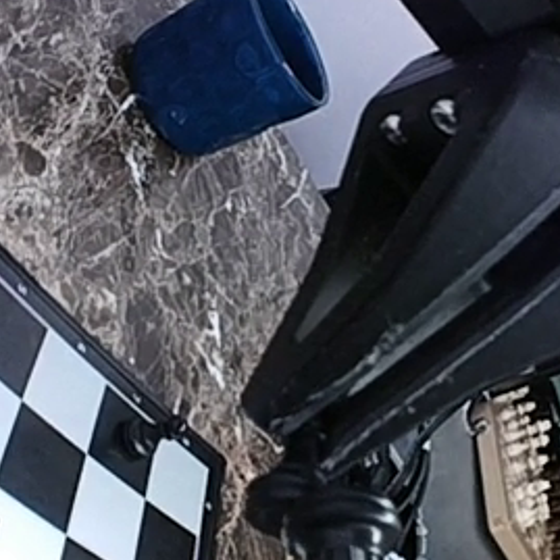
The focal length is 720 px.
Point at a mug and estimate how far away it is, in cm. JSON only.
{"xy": [230, 57], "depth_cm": 35.9}
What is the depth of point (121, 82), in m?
0.371
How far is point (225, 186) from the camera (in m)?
0.445
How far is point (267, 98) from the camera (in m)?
0.371
